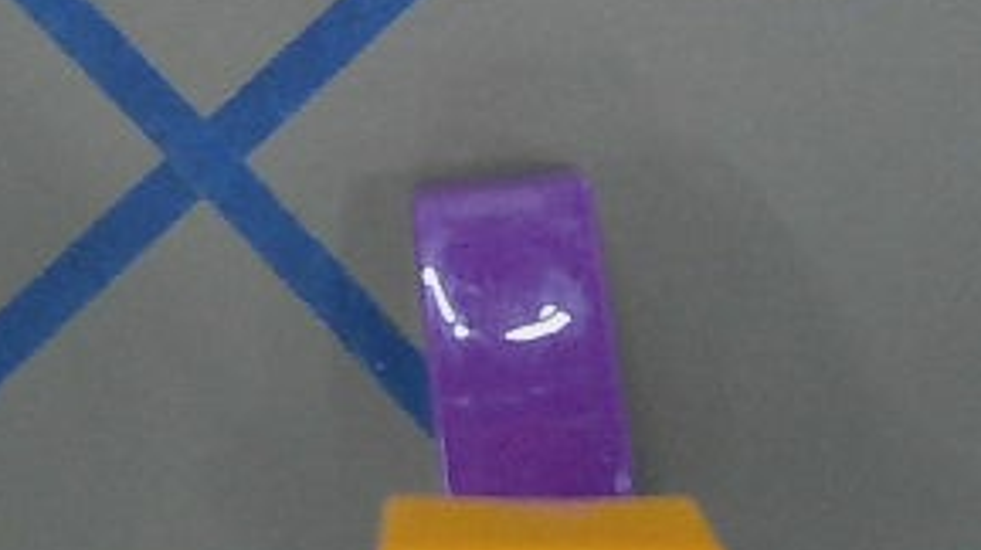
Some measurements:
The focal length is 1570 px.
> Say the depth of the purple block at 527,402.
255 millimetres, roughly.
